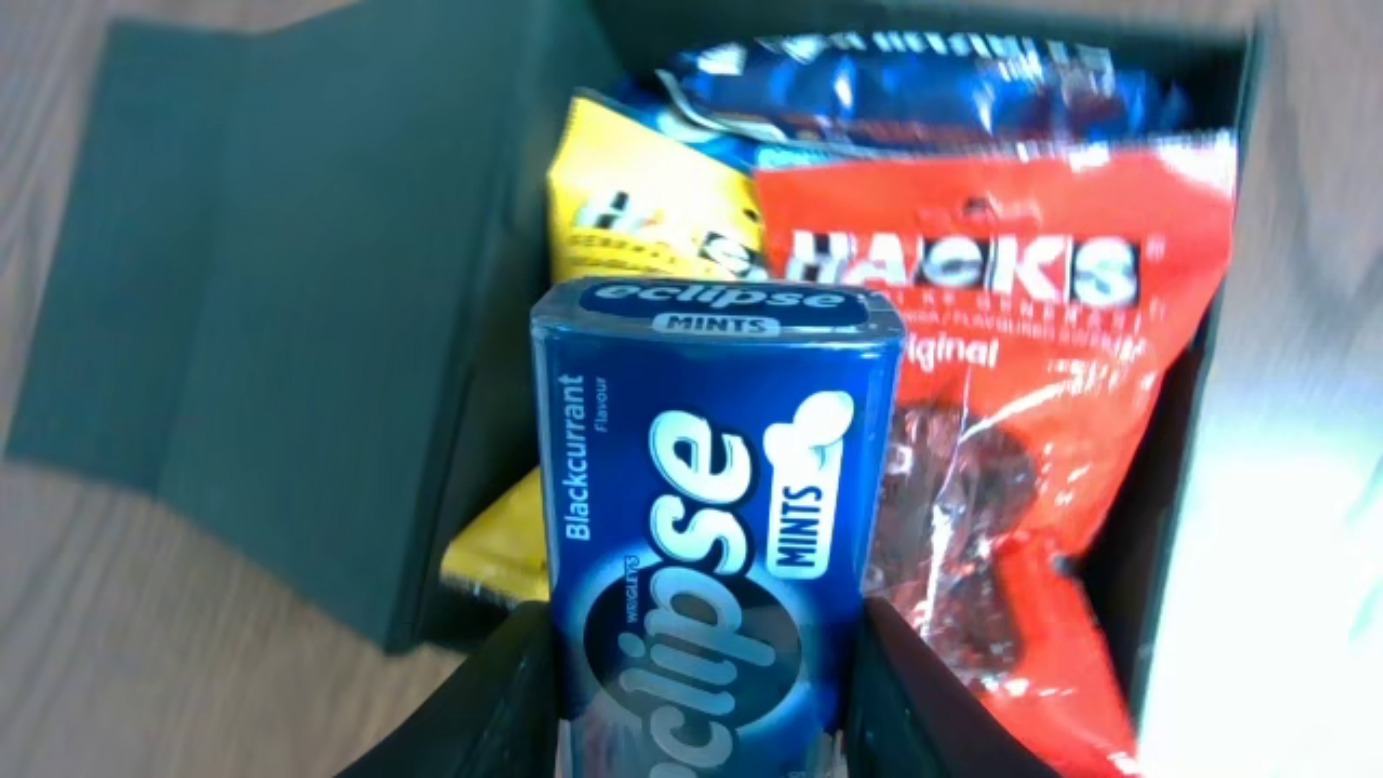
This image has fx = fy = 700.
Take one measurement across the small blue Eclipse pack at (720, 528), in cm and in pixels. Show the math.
True size ≈ 3.6 cm
Edge pixels: (547, 528), (871, 528)
Size in pixels = 871 − 547 = 324 px
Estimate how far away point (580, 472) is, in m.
0.075
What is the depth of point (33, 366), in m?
0.305
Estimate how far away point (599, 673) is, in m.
0.084
